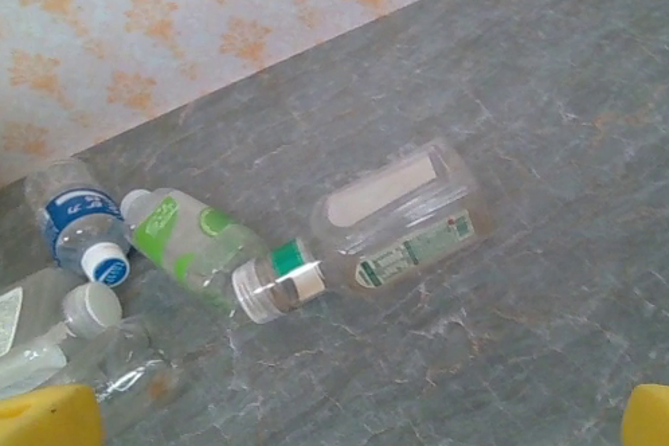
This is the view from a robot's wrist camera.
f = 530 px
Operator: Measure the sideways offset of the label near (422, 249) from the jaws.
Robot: 0.037 metres to the right
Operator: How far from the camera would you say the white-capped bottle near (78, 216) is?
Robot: 0.414 metres
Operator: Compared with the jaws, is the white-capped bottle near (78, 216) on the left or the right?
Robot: Left
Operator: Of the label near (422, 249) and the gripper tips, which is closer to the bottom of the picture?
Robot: The gripper tips
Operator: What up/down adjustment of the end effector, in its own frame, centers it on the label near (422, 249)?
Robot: 0.087 metres down
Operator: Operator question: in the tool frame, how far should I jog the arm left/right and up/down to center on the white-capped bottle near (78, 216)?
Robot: 0.224 metres to the left and 0.112 metres down
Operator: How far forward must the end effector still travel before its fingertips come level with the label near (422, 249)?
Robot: 0.207 metres
